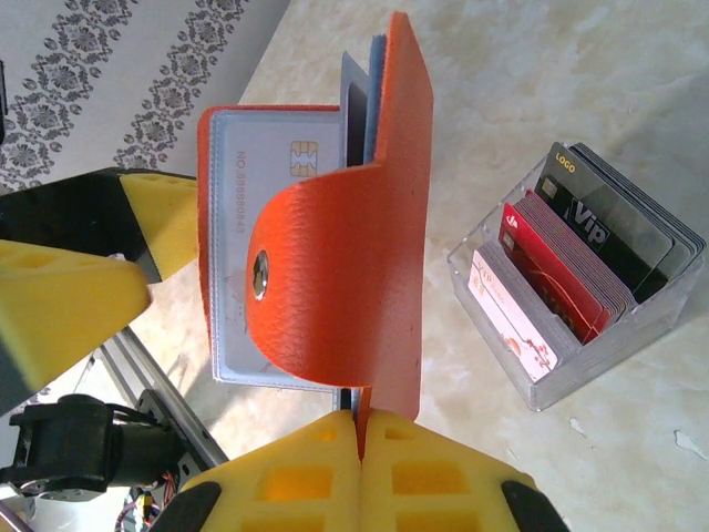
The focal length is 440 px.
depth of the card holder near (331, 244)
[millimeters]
That's 74 mm.
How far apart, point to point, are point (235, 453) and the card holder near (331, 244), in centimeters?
Roughly 41.6 cm in a straight line.
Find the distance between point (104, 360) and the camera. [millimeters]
Roughly 683 mm from the viewpoint.
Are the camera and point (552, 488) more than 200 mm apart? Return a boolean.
True
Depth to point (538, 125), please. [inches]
Estimated at 13.3 in.
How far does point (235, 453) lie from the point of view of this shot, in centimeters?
42.9 cm.
